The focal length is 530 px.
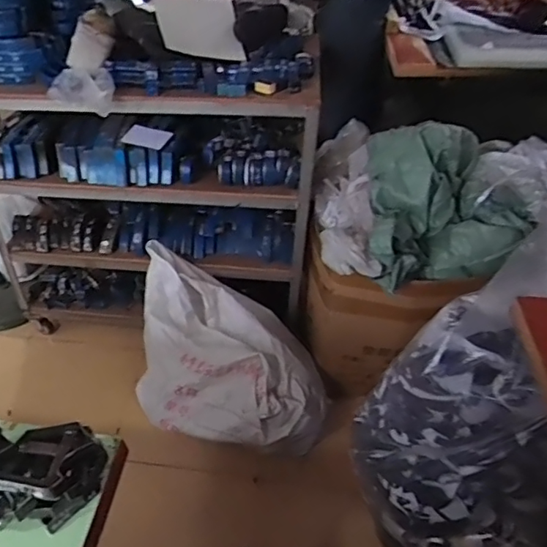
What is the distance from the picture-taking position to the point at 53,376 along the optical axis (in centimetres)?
196.5

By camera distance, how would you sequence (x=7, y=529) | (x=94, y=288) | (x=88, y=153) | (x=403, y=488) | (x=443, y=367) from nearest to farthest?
(x=7, y=529) < (x=443, y=367) < (x=403, y=488) < (x=88, y=153) < (x=94, y=288)

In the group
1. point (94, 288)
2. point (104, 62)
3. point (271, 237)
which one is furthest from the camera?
point (94, 288)

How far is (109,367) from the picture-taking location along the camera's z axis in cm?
200.5

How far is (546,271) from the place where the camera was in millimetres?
1001

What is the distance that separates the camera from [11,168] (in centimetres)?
161.3

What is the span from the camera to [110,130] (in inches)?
64.20

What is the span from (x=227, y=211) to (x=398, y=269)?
2.060 feet

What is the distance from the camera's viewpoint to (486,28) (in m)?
1.62

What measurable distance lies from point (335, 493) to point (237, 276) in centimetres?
78.7

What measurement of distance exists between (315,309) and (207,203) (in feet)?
1.65

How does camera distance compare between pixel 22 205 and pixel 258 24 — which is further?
pixel 22 205

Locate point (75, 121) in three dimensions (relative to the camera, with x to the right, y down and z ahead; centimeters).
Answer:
(-63.9, -48.7, 166.4)

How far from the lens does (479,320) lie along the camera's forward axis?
1.07 meters

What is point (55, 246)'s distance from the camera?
1.81 metres

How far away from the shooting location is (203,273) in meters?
1.77

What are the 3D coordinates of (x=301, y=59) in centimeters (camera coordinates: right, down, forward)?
(7.1, -59.7, 153.9)

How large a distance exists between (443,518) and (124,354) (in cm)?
128.9

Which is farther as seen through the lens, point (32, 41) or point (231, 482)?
point (231, 482)

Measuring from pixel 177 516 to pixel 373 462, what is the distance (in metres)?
0.59

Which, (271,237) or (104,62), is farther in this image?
(271,237)

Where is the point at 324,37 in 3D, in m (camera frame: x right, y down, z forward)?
(0.168, -0.827, 1.948)

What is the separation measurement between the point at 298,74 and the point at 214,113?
24.3 cm
